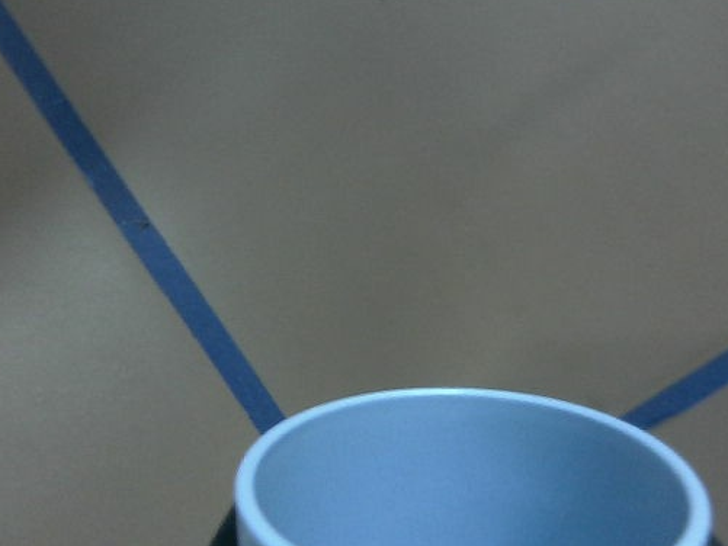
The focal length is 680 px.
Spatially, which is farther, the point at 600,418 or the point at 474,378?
the point at 474,378

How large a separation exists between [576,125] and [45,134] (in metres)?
0.170

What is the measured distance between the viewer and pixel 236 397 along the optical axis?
0.224m

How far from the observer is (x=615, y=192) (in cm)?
21.4

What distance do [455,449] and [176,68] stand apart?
14.7 cm

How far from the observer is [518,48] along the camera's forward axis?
21.2 cm

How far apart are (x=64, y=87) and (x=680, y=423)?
228mm

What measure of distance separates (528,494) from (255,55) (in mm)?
154

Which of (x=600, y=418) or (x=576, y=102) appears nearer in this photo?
(x=600, y=418)

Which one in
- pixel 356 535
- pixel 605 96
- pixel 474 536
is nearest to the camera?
pixel 356 535

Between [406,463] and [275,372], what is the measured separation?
0.080 m

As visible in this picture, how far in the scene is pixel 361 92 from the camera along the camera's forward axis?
21.5cm

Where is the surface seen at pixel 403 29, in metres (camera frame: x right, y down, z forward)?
(0.013, -0.078, 0.213)

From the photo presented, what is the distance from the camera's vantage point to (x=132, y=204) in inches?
8.70

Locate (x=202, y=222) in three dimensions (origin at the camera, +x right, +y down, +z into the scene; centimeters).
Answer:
(-5.2, -1.6, 22.1)

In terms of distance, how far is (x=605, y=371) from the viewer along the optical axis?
0.219 metres

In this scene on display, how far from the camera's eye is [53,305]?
8.84 inches

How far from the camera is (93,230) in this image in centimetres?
22.2

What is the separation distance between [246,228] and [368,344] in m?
0.055

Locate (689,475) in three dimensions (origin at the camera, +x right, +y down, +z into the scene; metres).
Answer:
(0.074, 0.046, 0.152)

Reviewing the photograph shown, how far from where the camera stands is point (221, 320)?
0.731 feet

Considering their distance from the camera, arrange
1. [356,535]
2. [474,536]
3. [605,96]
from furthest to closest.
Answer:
[605,96] > [474,536] > [356,535]

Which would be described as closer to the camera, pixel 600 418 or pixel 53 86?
pixel 600 418
